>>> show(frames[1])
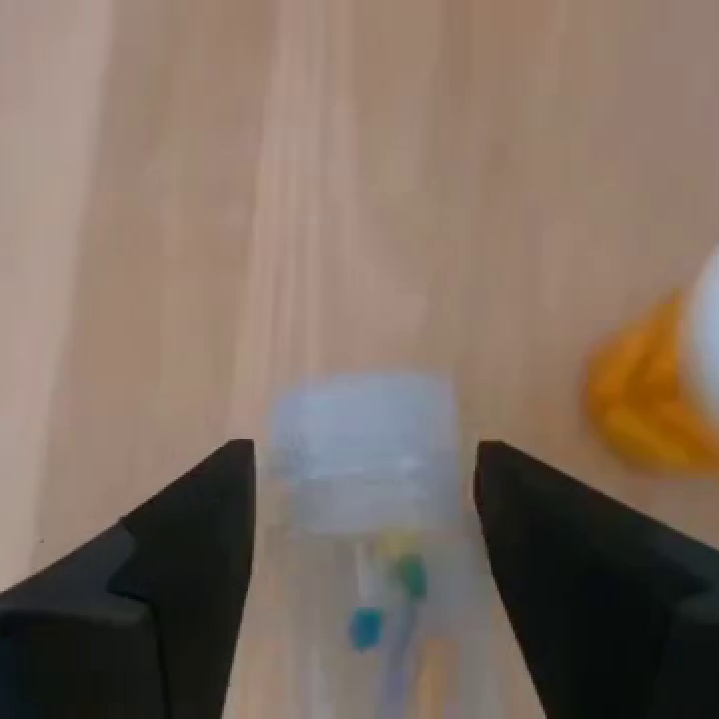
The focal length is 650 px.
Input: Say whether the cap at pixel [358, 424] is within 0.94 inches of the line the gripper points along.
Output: yes
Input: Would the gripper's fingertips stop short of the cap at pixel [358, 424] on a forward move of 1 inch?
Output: yes
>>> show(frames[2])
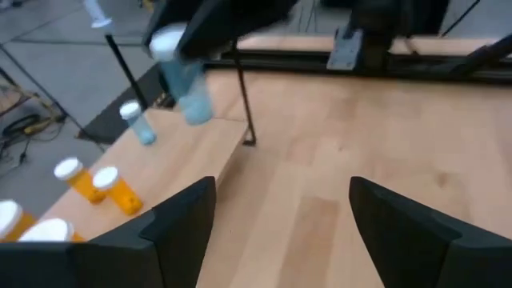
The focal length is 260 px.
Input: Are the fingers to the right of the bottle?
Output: yes
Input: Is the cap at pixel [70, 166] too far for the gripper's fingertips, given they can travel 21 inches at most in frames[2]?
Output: no
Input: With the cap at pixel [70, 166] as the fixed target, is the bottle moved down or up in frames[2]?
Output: down
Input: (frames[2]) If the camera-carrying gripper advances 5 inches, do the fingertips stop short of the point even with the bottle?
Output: yes
